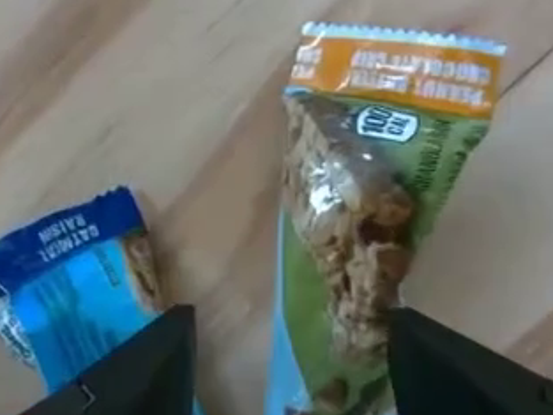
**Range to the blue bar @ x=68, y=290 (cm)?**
Around 11.7 centimetres.

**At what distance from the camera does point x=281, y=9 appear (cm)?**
Around 12.3 centimetres.

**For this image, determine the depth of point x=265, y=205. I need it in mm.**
Around 132 millimetres.

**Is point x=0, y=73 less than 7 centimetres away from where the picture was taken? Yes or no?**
No.

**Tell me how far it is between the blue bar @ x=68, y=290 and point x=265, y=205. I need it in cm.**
Around 4.7 centimetres.

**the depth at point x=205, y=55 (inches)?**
Around 4.9 inches.

